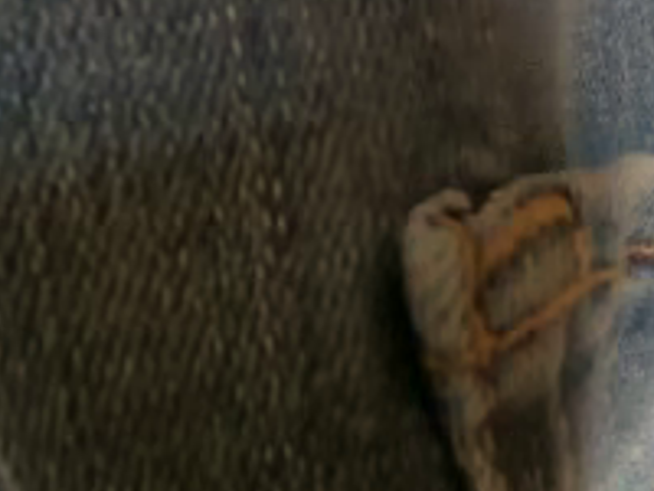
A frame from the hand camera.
### how far away is the light-blue jeans near <217, 292> from the camera in this shot
Measure in m.
~0.069 m

### how far away is the light-blue jeans near <217, 292> from the spot at pixel <37, 220>
Measure in m.
~0.012 m

### Give me the range from the camera to the spot at pixel <80, 184>. Measure in m.
~0.069 m

### i need the depth for the spot at pixel <184, 417>
Measure in m.
~0.068 m

